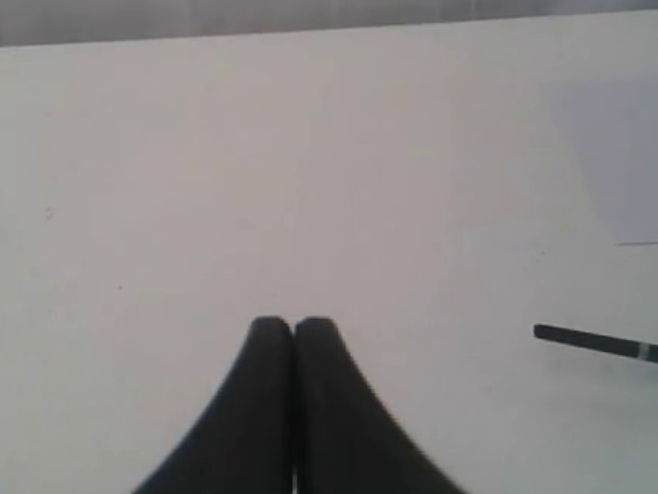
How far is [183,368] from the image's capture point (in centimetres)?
45.8

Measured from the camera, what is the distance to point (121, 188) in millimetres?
594

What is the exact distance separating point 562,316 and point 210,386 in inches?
8.48

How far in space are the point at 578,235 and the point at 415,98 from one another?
210 millimetres

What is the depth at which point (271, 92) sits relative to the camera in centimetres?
69.0

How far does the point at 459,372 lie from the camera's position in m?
0.45

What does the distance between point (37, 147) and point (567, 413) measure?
0.48 metres

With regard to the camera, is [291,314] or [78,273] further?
[78,273]

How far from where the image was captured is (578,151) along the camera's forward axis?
59.8 cm

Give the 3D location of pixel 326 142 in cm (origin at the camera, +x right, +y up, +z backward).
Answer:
(-0.2, 8.7, -62.1)

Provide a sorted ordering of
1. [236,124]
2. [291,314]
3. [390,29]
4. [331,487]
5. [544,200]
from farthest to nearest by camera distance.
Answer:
[390,29] > [236,124] > [544,200] > [291,314] > [331,487]

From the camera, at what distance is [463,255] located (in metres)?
0.52

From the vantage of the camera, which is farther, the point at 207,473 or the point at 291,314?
the point at 291,314

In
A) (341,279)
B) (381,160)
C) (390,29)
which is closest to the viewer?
(341,279)

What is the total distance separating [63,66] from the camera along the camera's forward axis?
2.482 feet

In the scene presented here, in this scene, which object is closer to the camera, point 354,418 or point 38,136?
point 354,418

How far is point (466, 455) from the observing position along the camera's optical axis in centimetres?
40.9

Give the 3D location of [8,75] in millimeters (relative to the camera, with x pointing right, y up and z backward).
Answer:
(-333, 177, -752)

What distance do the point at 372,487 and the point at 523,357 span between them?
1.301 ft

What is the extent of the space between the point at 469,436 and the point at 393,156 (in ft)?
0.83

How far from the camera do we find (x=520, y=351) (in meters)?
0.46

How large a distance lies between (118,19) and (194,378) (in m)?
0.55

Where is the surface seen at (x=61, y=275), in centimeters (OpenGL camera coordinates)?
(-18.9, -2.0, -52.5)
